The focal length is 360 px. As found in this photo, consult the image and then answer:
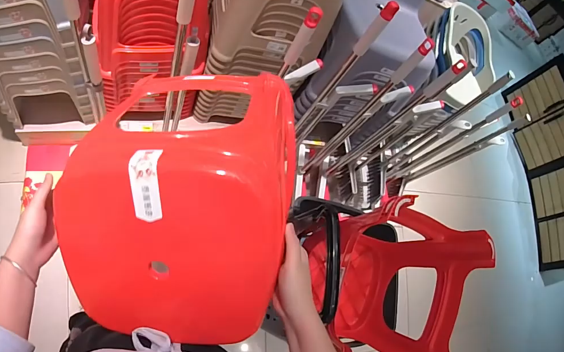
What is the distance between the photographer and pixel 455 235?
786 mm

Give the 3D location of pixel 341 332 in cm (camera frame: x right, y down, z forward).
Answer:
(20.5, 47.4, 102.4)

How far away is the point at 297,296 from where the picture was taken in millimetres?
409

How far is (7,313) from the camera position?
28.9cm

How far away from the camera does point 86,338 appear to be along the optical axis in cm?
44.6

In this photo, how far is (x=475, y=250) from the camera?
0.76 metres

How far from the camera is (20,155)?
1.19m

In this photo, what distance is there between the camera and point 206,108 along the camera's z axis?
131.5 centimetres

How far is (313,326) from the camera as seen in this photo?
15.98 inches

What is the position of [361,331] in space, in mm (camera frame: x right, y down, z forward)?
(264, 459, 998)

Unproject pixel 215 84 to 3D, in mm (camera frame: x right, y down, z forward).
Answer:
(-114, -167, 619)

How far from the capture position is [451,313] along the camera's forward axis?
0.78 m
